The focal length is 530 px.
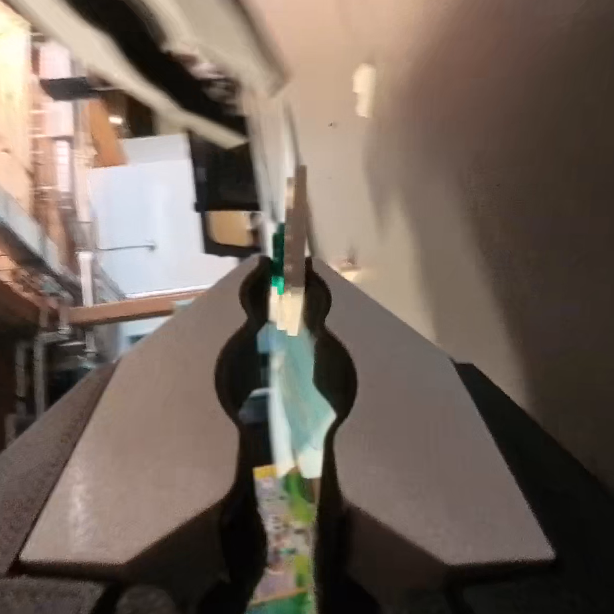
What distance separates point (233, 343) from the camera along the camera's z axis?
101 mm

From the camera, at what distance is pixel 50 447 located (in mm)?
77

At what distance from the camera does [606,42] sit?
67mm

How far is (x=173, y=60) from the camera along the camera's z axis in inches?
6.62

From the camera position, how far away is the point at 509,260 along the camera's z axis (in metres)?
0.096

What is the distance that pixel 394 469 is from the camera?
0.076 metres

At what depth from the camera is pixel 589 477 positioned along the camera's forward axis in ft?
0.249

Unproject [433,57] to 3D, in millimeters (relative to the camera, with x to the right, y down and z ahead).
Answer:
(27, -54, 118)

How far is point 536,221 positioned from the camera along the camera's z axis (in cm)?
8.6

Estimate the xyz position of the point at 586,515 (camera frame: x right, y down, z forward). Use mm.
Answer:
(36, 28, 71)

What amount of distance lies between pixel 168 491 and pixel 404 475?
0.033 m

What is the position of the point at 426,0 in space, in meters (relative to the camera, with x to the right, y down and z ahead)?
(0.025, -0.065, 0.118)

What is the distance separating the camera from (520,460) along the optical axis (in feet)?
0.257
